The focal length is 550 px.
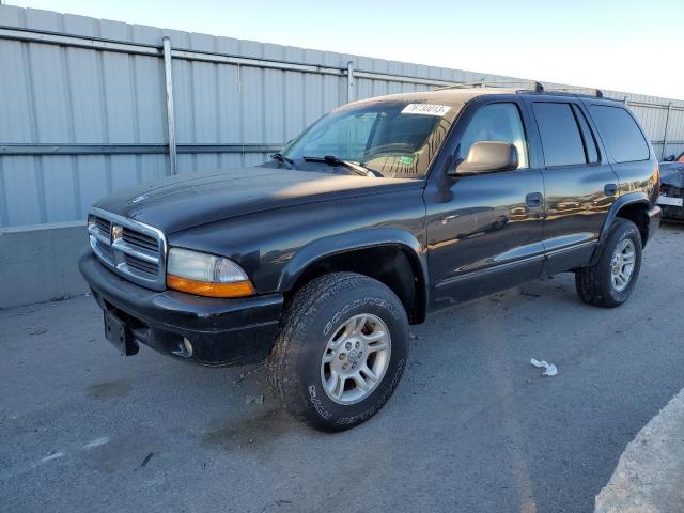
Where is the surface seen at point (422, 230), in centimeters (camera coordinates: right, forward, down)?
(49, 334, -16)

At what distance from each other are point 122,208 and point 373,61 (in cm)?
695

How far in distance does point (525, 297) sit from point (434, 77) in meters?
5.94

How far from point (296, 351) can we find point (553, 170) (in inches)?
103

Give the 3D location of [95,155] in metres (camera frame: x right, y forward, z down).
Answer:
(-2.87, 6.46, -1.18)

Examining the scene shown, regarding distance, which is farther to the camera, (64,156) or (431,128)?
(64,156)

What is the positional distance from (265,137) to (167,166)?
61.9 inches

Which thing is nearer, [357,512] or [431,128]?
[357,512]

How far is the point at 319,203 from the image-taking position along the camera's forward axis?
299 cm

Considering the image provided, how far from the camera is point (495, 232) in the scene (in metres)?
3.79

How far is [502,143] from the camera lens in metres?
3.46

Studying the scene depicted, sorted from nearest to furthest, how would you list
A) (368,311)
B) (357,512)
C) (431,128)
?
1. (357,512)
2. (368,311)
3. (431,128)

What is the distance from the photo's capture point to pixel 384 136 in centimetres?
388

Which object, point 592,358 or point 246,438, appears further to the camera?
point 592,358

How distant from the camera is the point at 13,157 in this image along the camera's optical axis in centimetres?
590

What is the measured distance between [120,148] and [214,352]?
4763 mm

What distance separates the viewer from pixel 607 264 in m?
5.04

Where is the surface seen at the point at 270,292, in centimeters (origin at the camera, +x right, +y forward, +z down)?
(-35, 276, 18)

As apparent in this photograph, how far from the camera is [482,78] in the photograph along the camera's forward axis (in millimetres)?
11734

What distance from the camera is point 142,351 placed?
4.27 m

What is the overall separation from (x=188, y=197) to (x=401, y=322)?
1414 millimetres

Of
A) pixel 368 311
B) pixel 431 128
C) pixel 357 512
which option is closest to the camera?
pixel 357 512

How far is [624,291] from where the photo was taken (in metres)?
5.40
